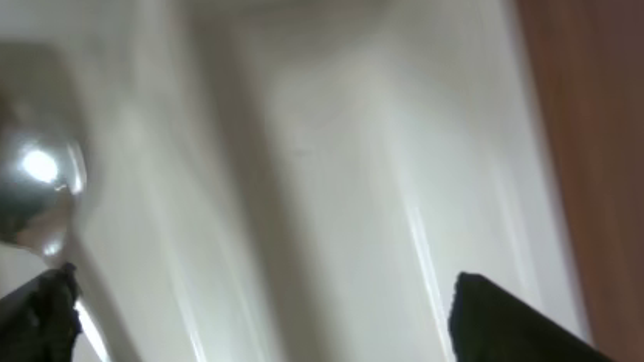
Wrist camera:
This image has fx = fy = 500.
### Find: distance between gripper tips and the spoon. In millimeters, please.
107 millimetres

